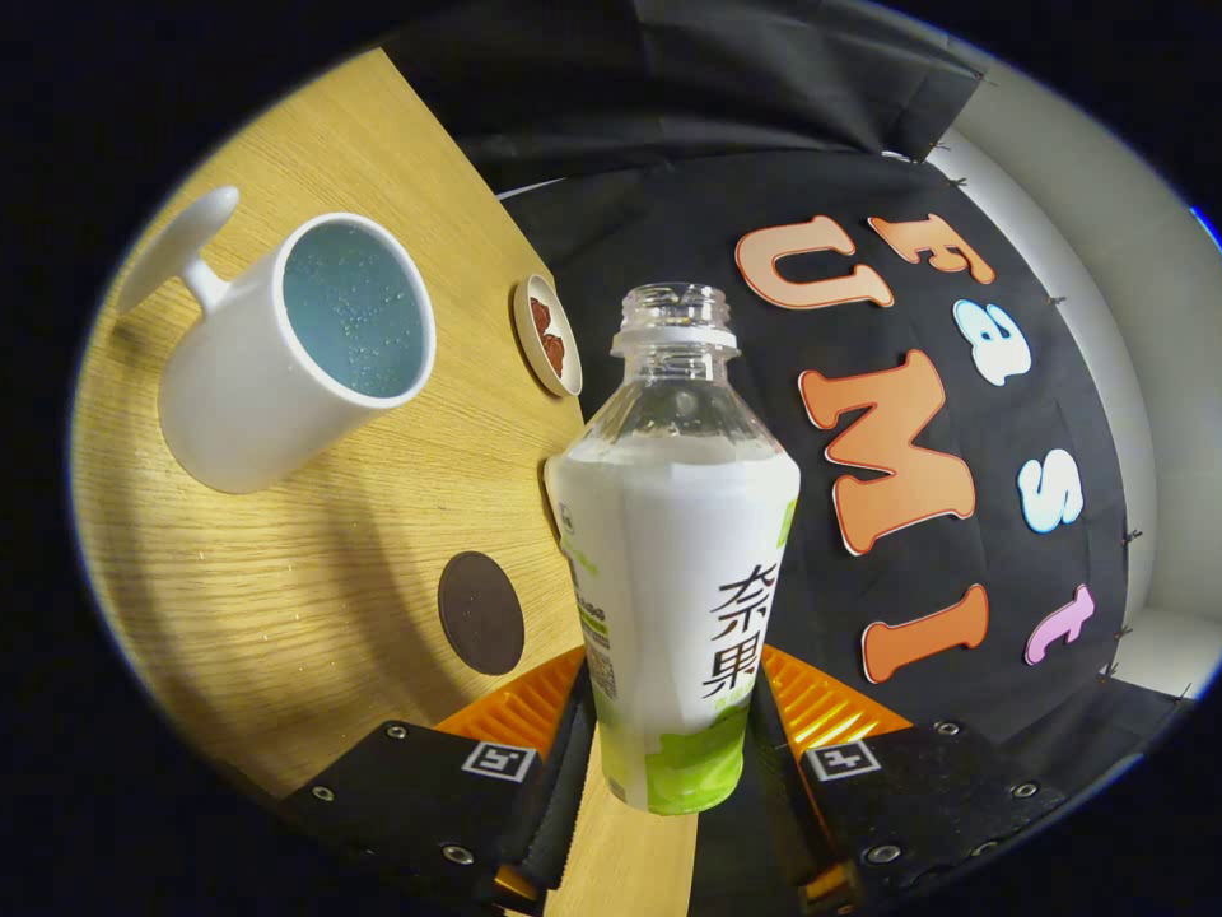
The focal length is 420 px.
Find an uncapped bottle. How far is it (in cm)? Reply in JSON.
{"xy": [675, 559], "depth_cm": 8.1}
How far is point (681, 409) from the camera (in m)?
0.088
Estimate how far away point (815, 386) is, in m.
0.630
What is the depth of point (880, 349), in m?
0.633
